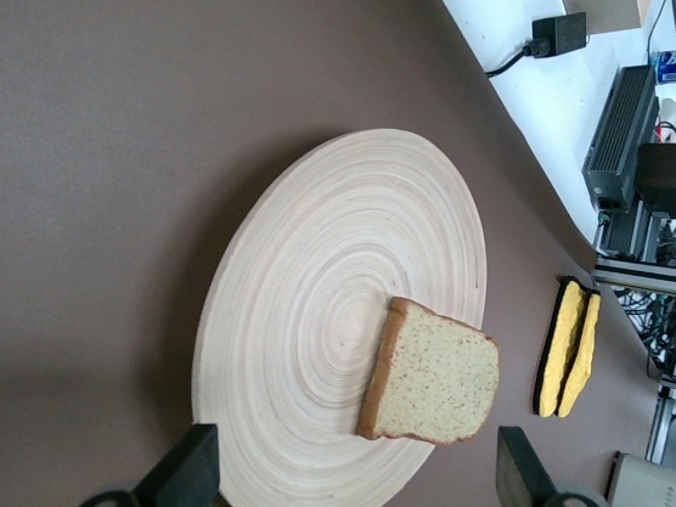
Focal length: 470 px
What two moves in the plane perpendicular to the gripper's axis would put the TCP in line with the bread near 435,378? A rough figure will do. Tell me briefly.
Shift 5 cm right and 7 cm down.
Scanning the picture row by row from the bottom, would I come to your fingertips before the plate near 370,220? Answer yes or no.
Yes.
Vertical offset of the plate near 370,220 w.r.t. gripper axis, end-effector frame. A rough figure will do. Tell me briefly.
The plate is 7 cm up.
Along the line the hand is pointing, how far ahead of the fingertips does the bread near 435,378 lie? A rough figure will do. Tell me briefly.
It's 25 cm.
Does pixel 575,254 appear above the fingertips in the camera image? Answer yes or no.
Yes.
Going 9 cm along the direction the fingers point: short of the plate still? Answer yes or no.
Yes.
